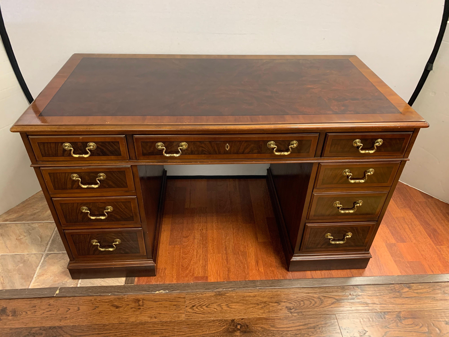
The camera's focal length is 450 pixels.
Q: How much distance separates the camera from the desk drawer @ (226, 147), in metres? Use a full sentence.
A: Seen from the camera, the desk drawer @ (226, 147) lies at a depth of 1.65 metres.
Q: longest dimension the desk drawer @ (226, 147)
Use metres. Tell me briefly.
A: At its longest, the desk drawer @ (226, 147) measures roughly 0.67 metres.
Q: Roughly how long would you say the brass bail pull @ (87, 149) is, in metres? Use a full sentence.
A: End to end, the brass bail pull @ (87, 149) spans about 0.11 metres.
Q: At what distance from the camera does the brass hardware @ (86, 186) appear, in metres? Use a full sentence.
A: Seen from the camera, the brass hardware @ (86, 186) lies at a depth of 1.71 metres.
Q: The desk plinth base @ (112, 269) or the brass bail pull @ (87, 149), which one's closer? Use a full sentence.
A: When the brass bail pull @ (87, 149) and the desk plinth base @ (112, 269) are compared by distance to the camera, the closer is the brass bail pull.
